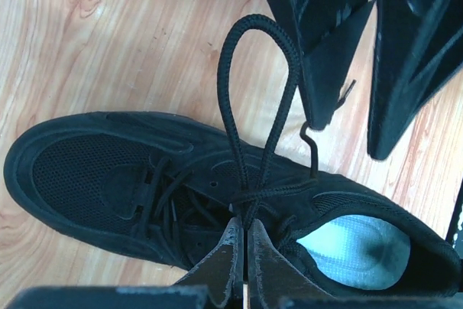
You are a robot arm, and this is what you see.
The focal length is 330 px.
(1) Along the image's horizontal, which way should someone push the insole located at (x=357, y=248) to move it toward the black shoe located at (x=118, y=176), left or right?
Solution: left
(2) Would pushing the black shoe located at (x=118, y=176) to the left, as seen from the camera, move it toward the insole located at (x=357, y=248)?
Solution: no
